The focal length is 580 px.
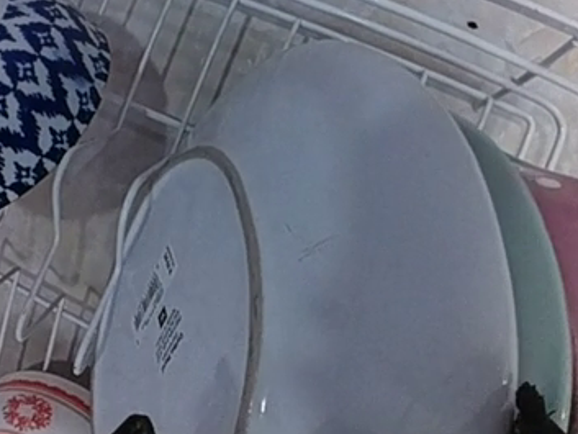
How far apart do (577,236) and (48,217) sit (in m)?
0.261

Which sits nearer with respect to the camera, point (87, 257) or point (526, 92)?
point (526, 92)

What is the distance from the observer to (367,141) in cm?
13.4

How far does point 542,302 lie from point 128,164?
22.2 cm

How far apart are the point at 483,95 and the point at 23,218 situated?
0.248m

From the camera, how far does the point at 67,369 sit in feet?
1.001

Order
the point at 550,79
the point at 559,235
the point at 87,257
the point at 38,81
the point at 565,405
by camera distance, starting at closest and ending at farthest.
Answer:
the point at 565,405, the point at 559,235, the point at 38,81, the point at 550,79, the point at 87,257

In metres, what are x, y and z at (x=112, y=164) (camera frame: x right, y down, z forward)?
(-0.090, -0.025, 0.285)

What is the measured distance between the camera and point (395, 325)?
4.46 inches

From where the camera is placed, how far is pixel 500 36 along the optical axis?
24.6cm

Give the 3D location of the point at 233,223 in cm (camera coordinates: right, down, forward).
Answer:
(-1.4, 0.2, 15.0)

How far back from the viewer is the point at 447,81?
253 millimetres

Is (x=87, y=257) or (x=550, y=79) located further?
(x=87, y=257)

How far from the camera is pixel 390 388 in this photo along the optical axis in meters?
0.109

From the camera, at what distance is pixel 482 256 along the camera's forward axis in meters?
0.113

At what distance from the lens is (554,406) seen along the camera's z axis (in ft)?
0.339

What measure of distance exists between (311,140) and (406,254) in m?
0.041

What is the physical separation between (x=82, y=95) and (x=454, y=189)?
0.144 metres

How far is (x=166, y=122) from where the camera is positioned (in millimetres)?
277

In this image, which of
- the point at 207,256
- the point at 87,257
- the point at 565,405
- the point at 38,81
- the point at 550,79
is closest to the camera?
the point at 565,405

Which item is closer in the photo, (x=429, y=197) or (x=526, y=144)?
(x=429, y=197)

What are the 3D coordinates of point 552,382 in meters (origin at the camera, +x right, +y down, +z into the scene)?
(0.052, 0.034, 0.105)
